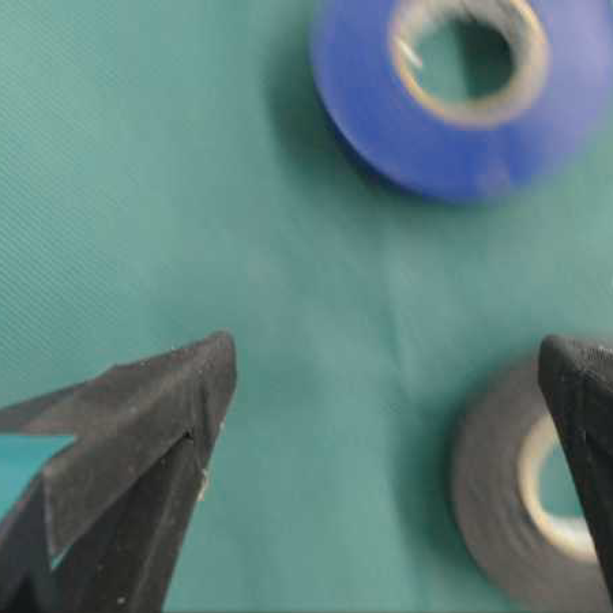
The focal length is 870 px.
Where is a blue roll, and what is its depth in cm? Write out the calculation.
Pixel: (480, 149)
Endpoints: (323, 100), (612, 100)
Apparent size = 612 - 323 = 289 px
Actual size ≈ 7.1 cm
Depth = focal length * actual size / apparent size = 870 * 7.1 / 289 = 21.4 cm
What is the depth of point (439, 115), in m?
0.209
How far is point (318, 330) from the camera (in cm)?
22.2
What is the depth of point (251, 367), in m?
0.220
